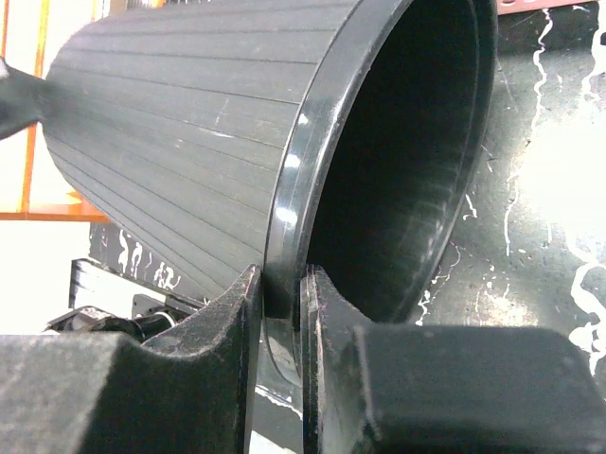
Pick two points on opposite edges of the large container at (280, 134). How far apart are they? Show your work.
True span ≈ 25.6 cm
Edges: (80, 191), (464, 191)
Span in pixels = 464 - 80 = 384 px
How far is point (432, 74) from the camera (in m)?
0.22
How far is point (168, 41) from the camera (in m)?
0.18
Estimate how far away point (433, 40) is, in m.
0.20
